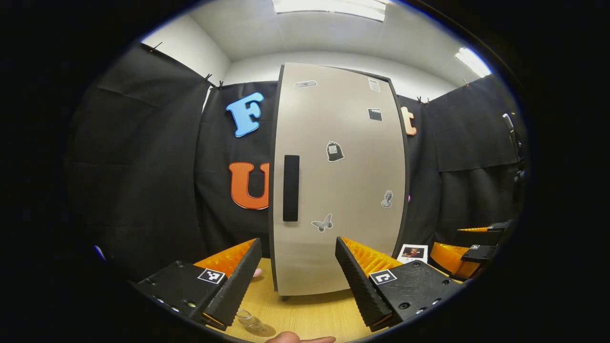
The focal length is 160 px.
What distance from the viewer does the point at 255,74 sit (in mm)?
947

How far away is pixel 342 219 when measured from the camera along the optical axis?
1.153ft

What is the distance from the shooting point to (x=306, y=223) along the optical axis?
1.140 feet

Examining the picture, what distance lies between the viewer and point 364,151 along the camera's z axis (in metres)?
0.361

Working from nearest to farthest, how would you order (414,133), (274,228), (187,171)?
(274,228) → (187,171) → (414,133)

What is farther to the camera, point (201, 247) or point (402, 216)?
point (201, 247)

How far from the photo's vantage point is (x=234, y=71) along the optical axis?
0.968m

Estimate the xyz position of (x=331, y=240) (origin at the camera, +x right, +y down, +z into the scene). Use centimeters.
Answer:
(7.3, 19.3, 34.8)

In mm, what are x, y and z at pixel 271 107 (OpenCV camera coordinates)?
(-201, -477, 878)

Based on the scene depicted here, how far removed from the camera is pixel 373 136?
1.193 ft

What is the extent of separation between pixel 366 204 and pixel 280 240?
238 millimetres

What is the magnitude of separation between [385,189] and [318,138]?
9.12 inches

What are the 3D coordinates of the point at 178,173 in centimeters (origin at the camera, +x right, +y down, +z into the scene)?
(-71.1, -0.1, 66.0)

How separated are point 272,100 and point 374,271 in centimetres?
104.5

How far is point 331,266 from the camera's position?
0.344 meters

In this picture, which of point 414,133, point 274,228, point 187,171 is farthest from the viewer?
point 414,133

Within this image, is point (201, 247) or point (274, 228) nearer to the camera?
point (274, 228)

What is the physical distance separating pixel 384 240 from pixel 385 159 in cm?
25.8

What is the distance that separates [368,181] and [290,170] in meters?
0.196

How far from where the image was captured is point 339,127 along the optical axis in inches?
14.22

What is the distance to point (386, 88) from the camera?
37.8 cm

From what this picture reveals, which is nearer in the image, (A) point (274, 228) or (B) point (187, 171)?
(A) point (274, 228)

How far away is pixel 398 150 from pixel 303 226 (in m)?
0.345
